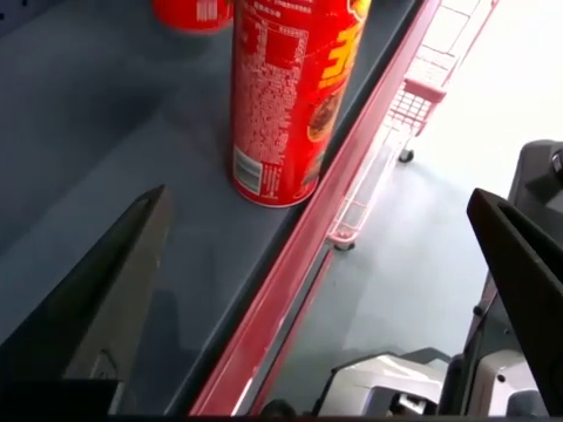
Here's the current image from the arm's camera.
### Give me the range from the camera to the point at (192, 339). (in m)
0.216 m

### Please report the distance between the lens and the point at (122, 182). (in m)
0.268 m

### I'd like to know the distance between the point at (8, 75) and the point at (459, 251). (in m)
1.385 m

